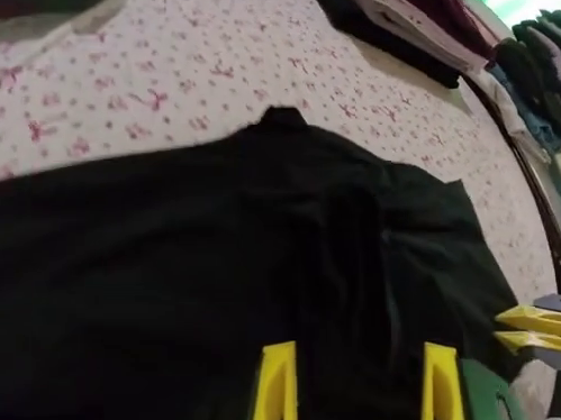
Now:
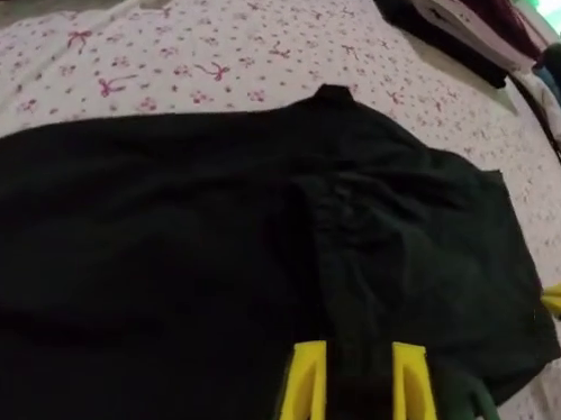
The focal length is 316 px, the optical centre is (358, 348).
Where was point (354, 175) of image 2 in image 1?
[310, 206]
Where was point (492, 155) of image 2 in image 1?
[450, 160]
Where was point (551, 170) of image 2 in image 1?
[508, 167]
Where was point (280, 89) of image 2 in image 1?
[223, 113]
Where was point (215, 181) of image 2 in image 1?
[160, 231]
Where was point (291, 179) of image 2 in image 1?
[242, 218]
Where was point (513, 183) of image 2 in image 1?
[473, 188]
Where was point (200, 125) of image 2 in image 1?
[139, 167]
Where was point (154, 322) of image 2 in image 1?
[114, 401]
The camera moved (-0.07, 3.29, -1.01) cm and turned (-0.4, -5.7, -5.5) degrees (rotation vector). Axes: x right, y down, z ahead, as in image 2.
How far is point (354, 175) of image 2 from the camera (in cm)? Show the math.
Same point in image 1: (310, 206)
Lens distortion: too large to triangulate
Estimated depth ≈ 26.5 cm
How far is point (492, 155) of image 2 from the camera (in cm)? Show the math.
Same point in image 1: (450, 160)
Lens distortion: too large to triangulate
Estimated depth ≈ 49.3 cm
